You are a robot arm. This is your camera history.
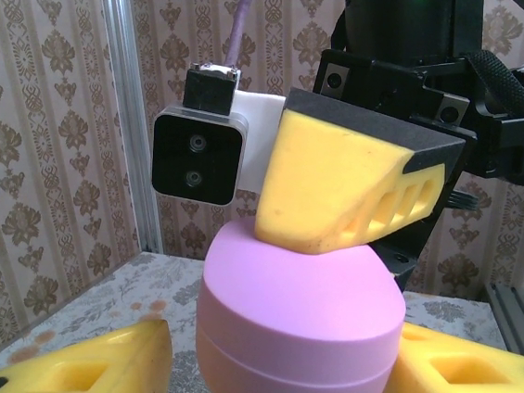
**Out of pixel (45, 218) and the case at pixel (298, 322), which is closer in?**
The case at pixel (298, 322)

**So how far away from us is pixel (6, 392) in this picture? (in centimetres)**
6.1 cm

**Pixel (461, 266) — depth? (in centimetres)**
66.4 cm

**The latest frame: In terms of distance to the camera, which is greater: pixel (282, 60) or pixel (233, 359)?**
Pixel (282, 60)

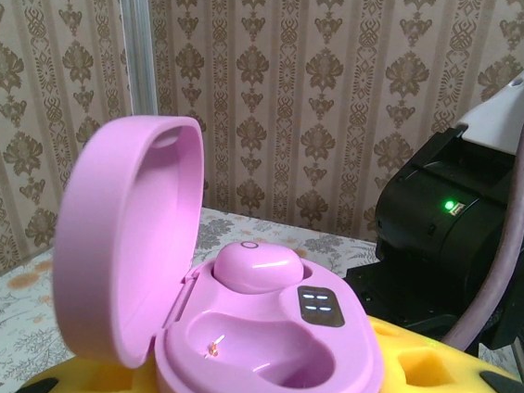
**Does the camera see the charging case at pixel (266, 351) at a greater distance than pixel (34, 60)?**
No

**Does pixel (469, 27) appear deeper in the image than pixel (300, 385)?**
Yes

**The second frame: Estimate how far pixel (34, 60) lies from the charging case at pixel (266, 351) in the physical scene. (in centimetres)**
68.0 cm

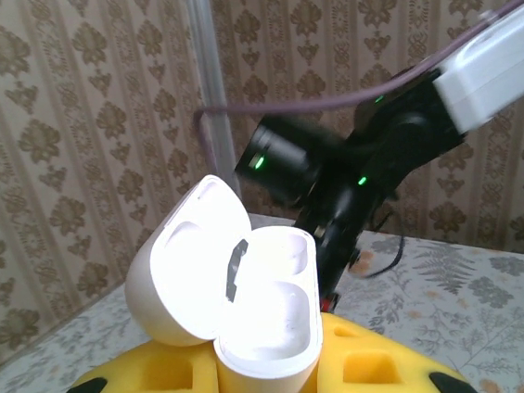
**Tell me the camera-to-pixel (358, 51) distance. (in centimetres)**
69.9 cm

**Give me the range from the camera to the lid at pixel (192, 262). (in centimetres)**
7.4 cm

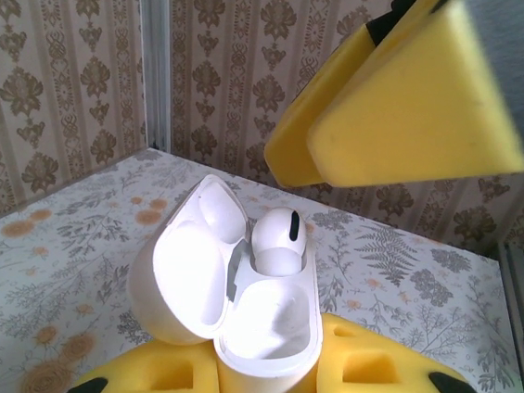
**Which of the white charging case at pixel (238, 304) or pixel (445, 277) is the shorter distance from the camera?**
The white charging case at pixel (238, 304)

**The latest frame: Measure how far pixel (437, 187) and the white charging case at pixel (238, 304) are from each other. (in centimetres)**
64.7 cm

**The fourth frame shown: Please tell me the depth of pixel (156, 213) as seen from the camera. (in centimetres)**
58.7 cm

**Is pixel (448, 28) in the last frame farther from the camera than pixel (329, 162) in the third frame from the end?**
No

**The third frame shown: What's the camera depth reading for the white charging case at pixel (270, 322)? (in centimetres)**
7.5 cm

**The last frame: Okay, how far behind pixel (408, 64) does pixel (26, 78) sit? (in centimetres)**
47.7 cm

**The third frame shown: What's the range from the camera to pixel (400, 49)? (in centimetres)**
66.0 cm

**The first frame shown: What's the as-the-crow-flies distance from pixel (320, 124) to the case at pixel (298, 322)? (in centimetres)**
4.9 cm

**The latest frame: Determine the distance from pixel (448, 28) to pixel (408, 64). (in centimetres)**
0.8 cm

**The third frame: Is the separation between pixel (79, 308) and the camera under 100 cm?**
Yes

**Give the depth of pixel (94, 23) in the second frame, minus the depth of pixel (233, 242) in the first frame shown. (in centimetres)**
59.8 cm

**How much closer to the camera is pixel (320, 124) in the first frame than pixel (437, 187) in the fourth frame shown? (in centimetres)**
55.1 cm

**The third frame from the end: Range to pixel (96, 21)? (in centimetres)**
67.8 cm

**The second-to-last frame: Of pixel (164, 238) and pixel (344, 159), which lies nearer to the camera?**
Pixel (164, 238)

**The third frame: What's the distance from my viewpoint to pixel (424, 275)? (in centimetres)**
60.6 cm

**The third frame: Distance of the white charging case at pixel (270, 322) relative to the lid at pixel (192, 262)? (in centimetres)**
2.1 cm

